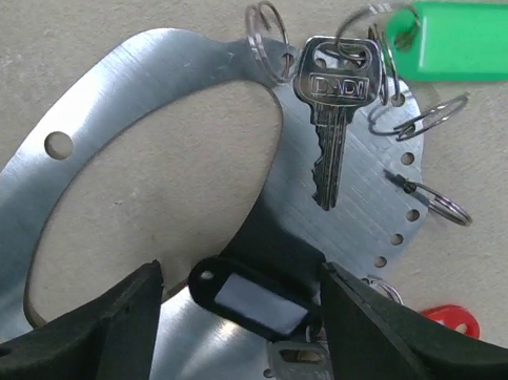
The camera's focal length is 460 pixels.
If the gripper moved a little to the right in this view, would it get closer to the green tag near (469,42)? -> Yes.
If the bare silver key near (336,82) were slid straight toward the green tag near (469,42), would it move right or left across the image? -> Right.
